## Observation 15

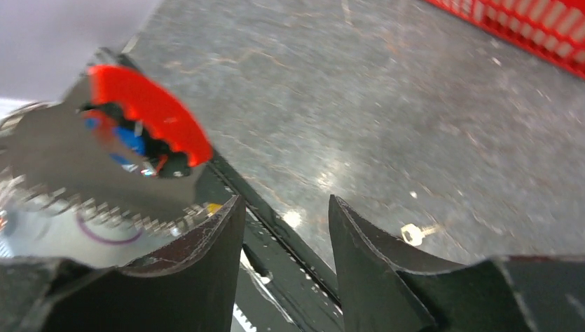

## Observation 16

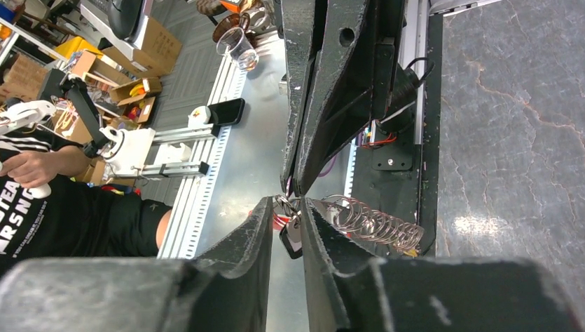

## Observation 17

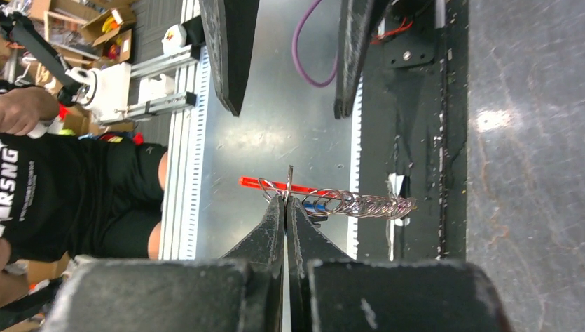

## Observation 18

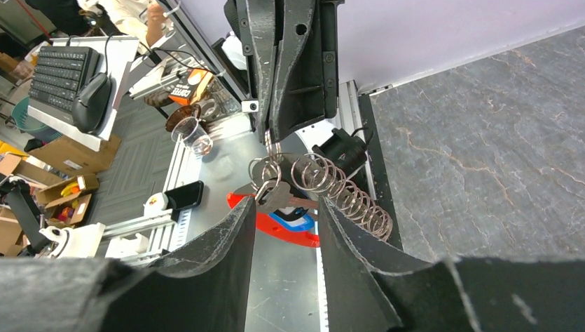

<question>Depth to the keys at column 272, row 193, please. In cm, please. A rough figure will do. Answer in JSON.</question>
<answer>{"value_cm": 18}</answer>
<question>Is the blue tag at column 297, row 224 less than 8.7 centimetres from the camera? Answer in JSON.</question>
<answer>{"value": false}</answer>
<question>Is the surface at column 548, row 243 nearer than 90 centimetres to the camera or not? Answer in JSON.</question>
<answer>{"value": true}</answer>
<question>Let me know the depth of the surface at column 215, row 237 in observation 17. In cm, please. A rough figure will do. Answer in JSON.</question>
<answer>{"value_cm": 61}</answer>
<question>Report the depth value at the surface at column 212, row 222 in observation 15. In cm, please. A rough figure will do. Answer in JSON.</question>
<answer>{"value_cm": 11}</answer>
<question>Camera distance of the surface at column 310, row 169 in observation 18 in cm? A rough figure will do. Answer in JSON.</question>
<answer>{"value_cm": 18}</answer>
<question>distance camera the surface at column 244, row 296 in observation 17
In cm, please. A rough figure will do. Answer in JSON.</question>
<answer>{"value_cm": 4}</answer>
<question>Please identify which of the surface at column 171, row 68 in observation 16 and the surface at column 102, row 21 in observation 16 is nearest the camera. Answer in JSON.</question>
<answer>{"value": "surface at column 102, row 21 in observation 16"}</answer>
